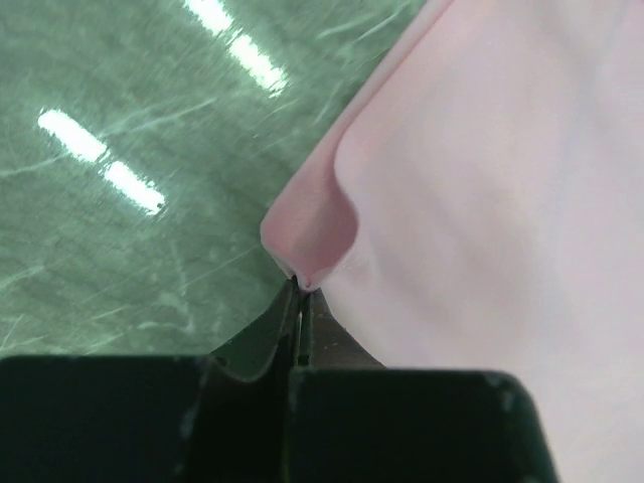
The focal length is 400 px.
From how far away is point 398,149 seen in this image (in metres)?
0.177

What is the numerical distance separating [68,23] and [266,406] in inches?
6.15

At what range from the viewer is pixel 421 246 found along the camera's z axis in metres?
0.193

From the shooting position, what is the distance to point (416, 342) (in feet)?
0.692

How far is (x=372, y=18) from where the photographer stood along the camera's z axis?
16.1 cm

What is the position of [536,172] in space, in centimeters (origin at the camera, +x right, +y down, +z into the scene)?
(10.6, -3.5, 19.2)

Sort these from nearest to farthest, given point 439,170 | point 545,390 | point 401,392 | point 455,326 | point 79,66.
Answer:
point 401,392 < point 79,66 < point 439,170 < point 455,326 < point 545,390

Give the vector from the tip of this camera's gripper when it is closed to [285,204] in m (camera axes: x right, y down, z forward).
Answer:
(-0.010, -0.035, 0.026)

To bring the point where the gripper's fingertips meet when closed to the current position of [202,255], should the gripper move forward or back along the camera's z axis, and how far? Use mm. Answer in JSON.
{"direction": "forward", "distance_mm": 25}

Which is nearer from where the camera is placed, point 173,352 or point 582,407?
point 173,352

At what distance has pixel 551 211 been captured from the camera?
0.201m

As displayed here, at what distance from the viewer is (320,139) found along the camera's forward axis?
17.1 cm

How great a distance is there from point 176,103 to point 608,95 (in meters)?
0.197

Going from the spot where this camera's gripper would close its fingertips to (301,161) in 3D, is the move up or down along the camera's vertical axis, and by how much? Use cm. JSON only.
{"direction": "up", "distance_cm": 5.4}

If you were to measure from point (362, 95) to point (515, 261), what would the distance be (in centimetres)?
11.8

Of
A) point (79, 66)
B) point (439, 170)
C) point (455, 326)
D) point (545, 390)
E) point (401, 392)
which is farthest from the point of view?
point (545, 390)

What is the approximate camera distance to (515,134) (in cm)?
18.4

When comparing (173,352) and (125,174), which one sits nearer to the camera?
(125,174)

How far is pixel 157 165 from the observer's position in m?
0.159

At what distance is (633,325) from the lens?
24.1 centimetres

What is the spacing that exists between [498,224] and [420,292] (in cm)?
5.2

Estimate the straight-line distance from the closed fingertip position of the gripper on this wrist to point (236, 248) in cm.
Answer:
4.5

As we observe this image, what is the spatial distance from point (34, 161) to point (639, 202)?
28.9 cm

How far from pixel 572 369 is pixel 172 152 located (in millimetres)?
259

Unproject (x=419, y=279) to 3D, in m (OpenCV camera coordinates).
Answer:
(0.050, 0.018, 0.198)

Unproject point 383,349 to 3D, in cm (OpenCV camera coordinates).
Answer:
(3.3, 5.6, 20.7)
